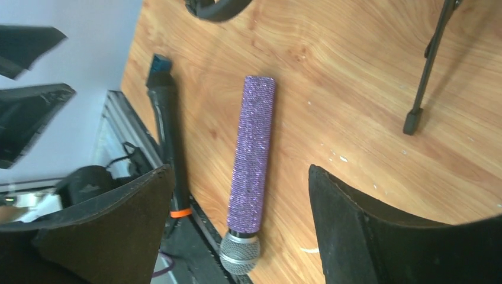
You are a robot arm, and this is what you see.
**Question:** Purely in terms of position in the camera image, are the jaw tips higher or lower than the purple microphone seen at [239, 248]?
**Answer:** In the camera image, the jaw tips appear higher than the purple microphone seen at [239, 248].

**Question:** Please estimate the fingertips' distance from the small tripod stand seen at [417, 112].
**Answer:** The small tripod stand is 0.153 m away.

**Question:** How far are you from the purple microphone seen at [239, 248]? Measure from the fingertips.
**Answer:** Estimated at 0.182 m.

